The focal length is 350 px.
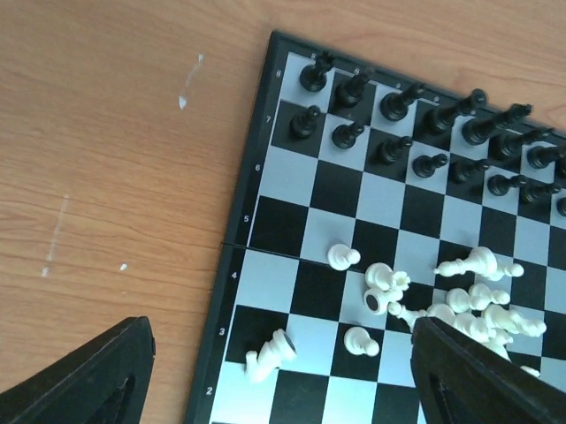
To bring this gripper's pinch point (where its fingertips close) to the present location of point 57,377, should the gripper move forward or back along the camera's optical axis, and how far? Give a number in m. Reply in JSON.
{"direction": "back", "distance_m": 0.034}

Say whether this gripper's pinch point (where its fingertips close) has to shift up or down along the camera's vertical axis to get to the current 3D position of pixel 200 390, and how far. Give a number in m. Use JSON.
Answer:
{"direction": "down", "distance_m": 0.062}

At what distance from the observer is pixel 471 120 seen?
0.244m

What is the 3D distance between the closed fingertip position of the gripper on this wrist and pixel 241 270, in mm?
105

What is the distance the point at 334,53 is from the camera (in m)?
0.231

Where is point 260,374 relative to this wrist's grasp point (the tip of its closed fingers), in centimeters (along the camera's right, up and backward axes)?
(-1.1, -5.4, -9.3)

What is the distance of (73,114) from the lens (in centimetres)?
20.0

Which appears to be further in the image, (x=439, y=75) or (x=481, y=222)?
(x=439, y=75)

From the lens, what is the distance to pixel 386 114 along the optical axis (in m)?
0.231

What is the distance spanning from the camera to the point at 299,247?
0.208 meters

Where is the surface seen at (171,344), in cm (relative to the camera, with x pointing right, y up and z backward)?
(-6.3, -7.6, -20.0)

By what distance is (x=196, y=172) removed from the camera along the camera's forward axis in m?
0.214

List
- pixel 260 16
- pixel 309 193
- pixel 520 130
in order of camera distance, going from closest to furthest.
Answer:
pixel 309 193
pixel 260 16
pixel 520 130

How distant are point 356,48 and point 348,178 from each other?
0.348 ft

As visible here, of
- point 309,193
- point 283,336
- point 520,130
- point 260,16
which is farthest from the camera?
point 520,130

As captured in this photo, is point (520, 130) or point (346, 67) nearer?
point (346, 67)

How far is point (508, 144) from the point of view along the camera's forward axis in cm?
24.6

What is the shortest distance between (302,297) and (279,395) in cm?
5.6

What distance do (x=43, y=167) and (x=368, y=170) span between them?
7.62 inches

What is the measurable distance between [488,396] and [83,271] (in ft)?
0.647

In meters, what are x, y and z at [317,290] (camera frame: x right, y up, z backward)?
(0.023, -0.046, -0.207)

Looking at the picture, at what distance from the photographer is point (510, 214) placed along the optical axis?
0.820ft

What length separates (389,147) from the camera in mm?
223

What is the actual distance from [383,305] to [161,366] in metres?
0.133

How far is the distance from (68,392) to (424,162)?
0.224 m

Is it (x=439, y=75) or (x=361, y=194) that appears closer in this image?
(x=361, y=194)

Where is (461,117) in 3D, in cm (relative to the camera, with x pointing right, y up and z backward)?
(13.1, 7.0, -24.8)
